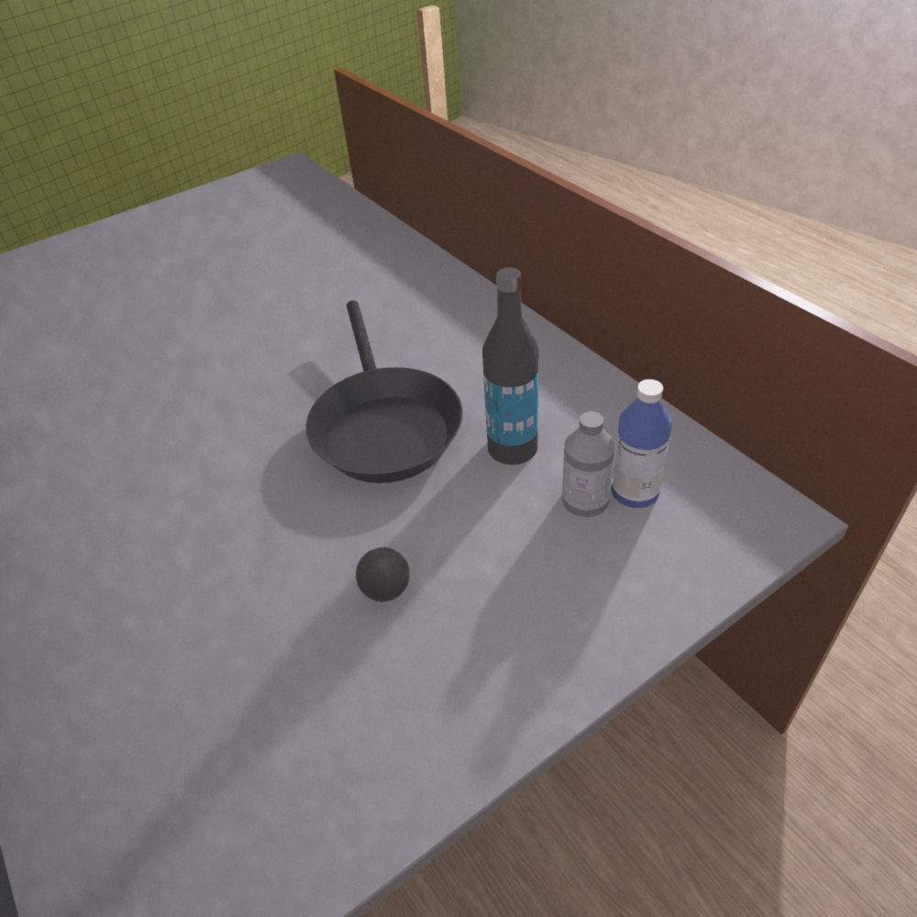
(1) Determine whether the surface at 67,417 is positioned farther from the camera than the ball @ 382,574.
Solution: Yes
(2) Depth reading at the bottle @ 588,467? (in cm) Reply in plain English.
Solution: 97.6 cm or so.
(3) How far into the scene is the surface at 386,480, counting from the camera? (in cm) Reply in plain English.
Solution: It's 110.3 cm away.
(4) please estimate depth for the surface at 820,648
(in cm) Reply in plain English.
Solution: I'd estimate 138.7 cm.
